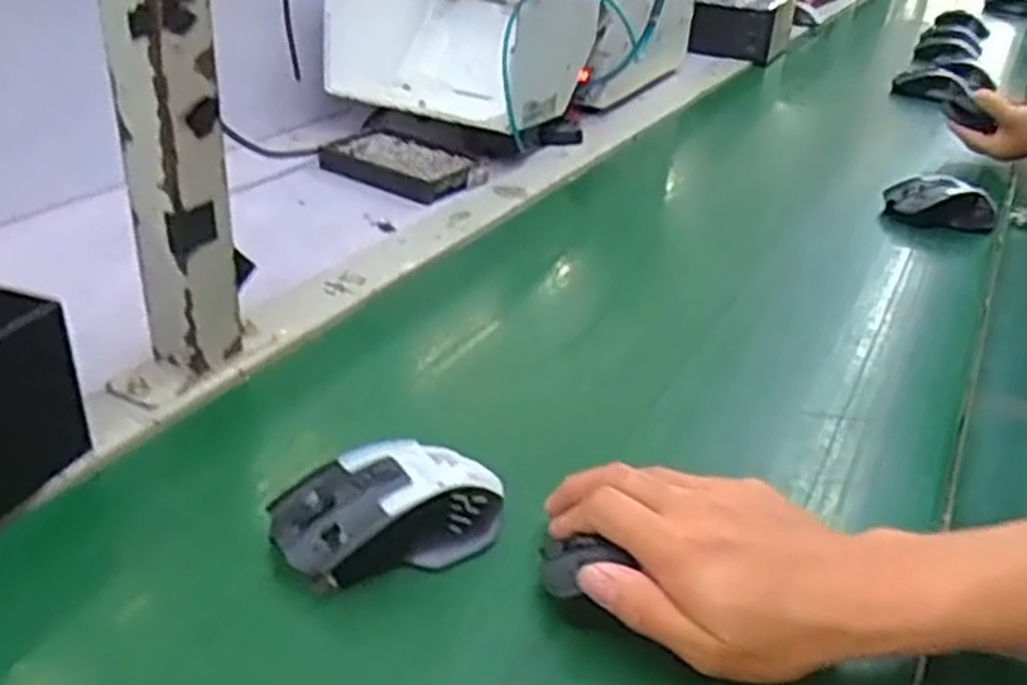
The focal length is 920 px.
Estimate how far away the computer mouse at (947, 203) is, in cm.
89.9
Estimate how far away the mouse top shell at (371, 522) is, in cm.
44.8
